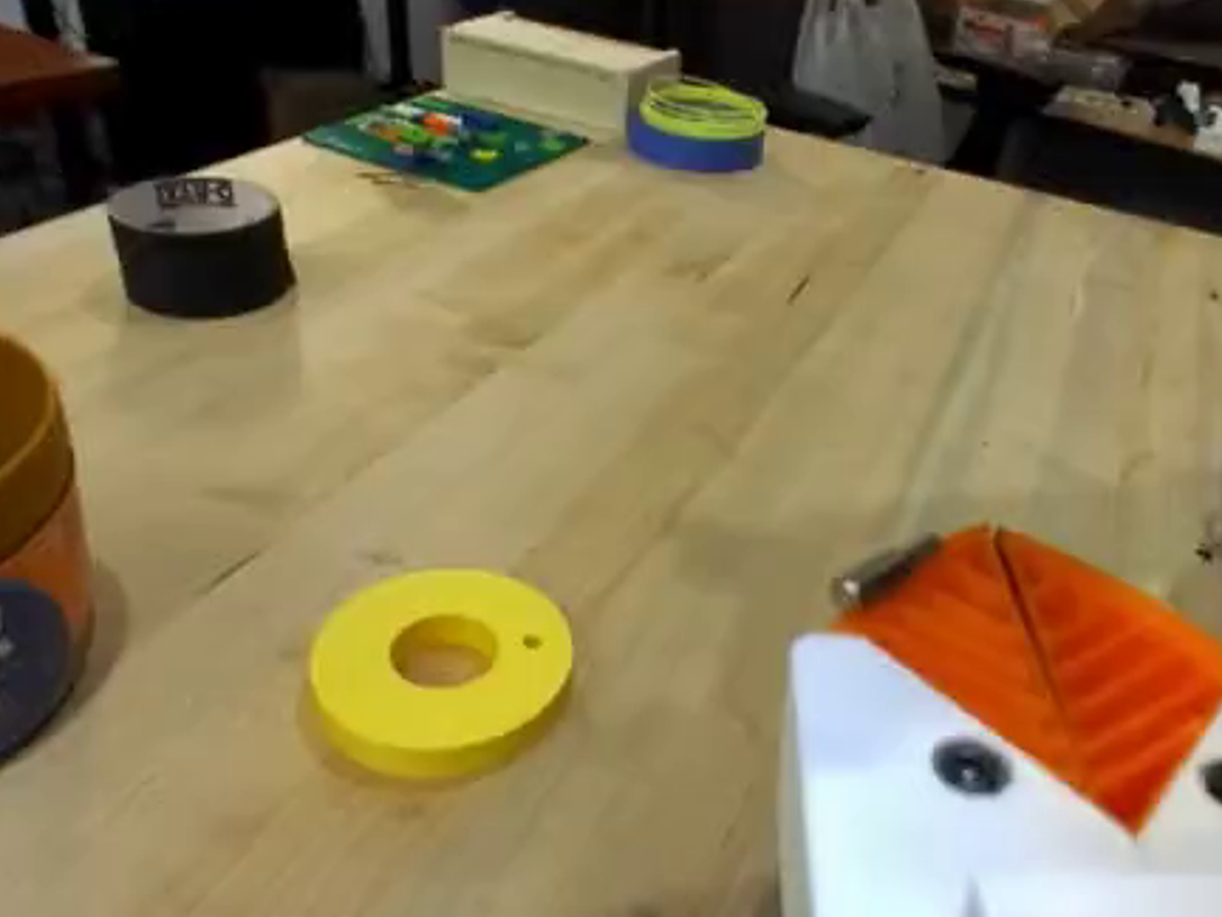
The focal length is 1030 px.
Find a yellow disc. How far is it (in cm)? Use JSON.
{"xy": [417, 728], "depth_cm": 33.4}
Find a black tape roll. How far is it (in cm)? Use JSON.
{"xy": [196, 225], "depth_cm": 54.6}
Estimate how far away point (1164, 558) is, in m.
0.49
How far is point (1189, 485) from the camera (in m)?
0.56
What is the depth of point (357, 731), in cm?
33.0
